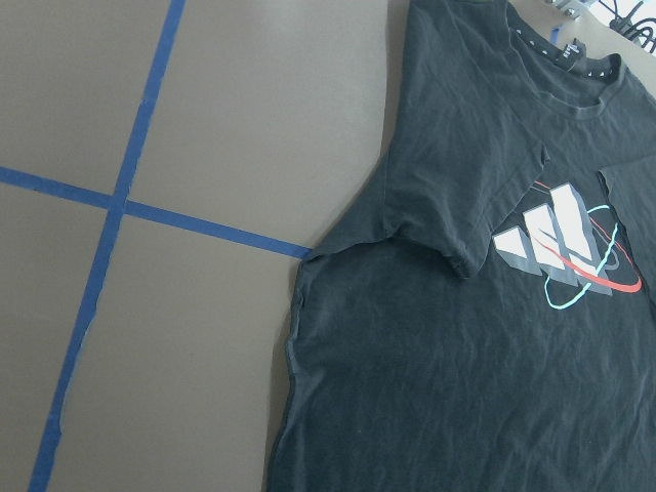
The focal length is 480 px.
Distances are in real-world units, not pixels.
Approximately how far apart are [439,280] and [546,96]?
0.264m

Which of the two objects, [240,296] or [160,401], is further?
[240,296]

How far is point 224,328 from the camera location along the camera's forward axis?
332 mm

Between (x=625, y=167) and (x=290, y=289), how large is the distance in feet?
1.473

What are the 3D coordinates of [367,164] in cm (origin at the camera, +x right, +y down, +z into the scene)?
(3.4, -7.3, 41.1)

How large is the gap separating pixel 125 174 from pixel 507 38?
0.418m

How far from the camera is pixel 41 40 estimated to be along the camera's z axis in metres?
0.320

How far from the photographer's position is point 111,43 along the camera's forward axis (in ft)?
1.112

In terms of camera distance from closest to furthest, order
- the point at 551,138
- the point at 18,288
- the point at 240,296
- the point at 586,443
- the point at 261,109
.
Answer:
the point at 18,288 < the point at 240,296 < the point at 261,109 < the point at 586,443 < the point at 551,138

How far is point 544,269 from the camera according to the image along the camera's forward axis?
47.2 centimetres

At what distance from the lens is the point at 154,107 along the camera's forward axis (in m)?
0.342

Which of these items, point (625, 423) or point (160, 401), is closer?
point (160, 401)

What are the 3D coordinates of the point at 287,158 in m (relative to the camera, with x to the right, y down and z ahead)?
(-0.033, -0.072, 0.379)

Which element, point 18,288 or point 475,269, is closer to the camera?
point 18,288

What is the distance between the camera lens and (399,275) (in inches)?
15.72

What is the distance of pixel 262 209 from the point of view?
0.362 meters

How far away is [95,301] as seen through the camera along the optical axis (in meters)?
0.301

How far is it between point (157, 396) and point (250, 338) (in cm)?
7.0

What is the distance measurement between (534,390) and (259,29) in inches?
15.61

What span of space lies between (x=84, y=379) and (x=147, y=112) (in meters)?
0.185

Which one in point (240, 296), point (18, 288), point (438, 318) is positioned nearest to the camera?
point (18, 288)

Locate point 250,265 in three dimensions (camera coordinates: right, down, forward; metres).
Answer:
(-0.057, 0.013, 0.348)

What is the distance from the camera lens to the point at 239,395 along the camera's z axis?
0.327m
